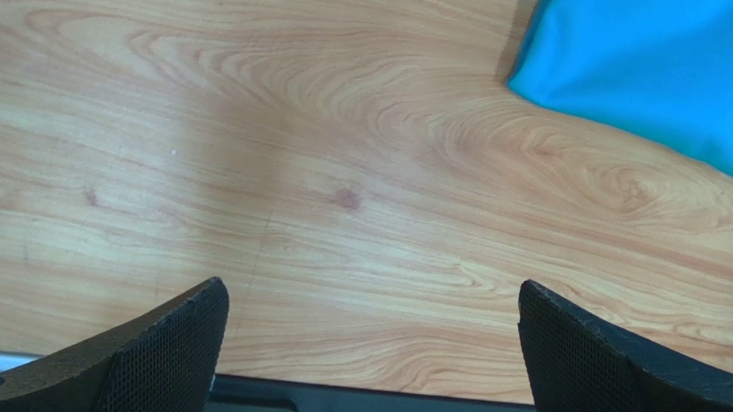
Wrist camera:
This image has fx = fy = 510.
1. how far is the wooden table at (220, 92) from the spot at (261, 213) in real life
(Unit: cm) Answer in JSON.
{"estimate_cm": 7}
2. what is distance of the wooden table at (220, 92) to the camera
(Unit: cm) Answer in JSON.
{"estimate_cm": 26}
3. How much larger is the depth of the spot at (442, 366) than that of the spot at (327, 56), in cm? Answer in JSON.
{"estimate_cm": 6}
4. Tell me the distance between the camera and the spot at (666, 88). (Unit: cm) Answer in JSON.
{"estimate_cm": 30}
5. From where this photo was taken, how far away is the spot at (172, 126), in cm? Answer in JSON.
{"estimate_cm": 26}
6. I'd like the distance from the camera to the spot at (261, 213). (Unit: cm) Answer in JSON.
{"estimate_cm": 28}
7. What distance is the spot at (245, 255) from the camera at, in cm? Answer in JSON.
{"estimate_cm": 28}
